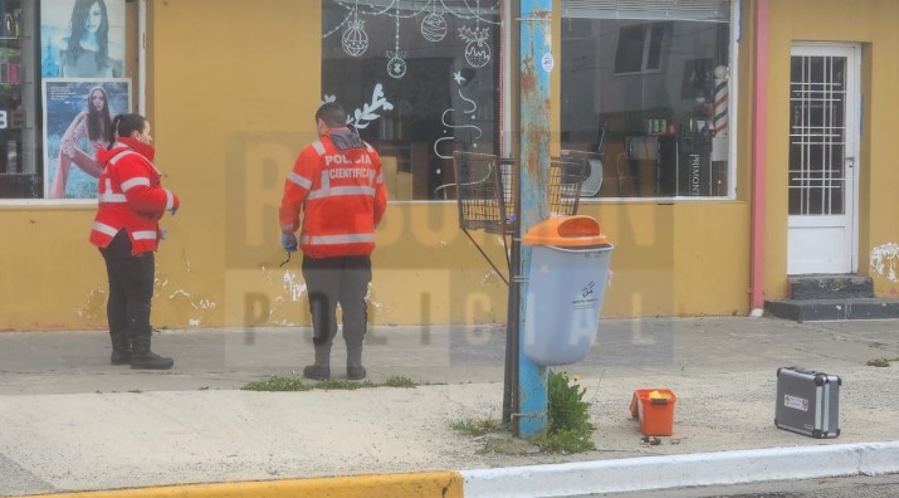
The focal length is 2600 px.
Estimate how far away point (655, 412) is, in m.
14.523
